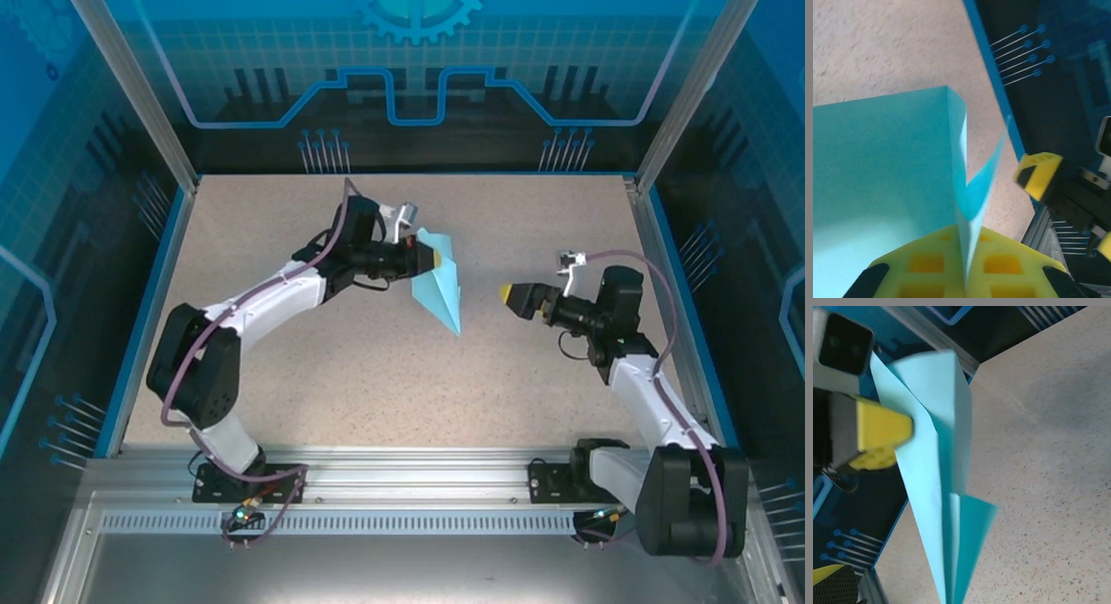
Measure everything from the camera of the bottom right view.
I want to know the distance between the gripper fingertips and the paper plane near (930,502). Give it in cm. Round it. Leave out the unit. 10
